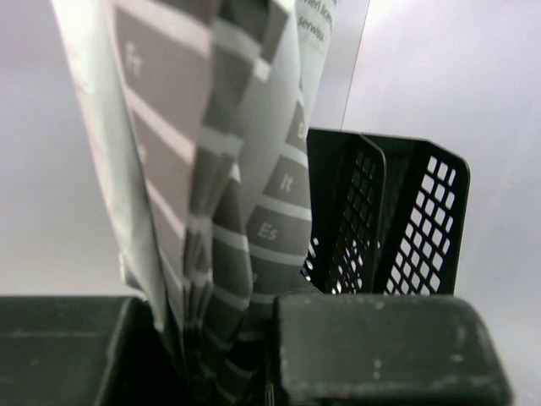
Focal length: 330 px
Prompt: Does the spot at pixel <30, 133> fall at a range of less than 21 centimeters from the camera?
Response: No

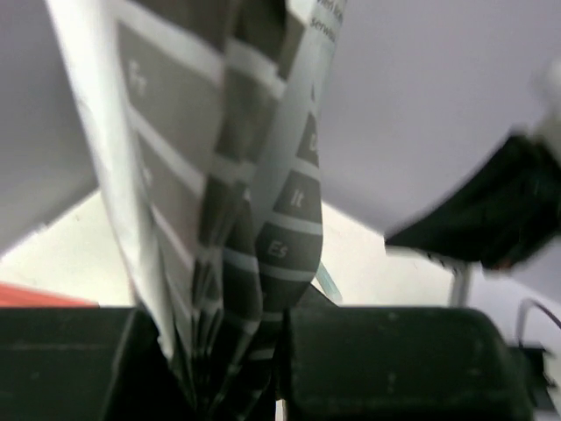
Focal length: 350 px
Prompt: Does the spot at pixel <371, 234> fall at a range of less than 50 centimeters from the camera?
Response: No

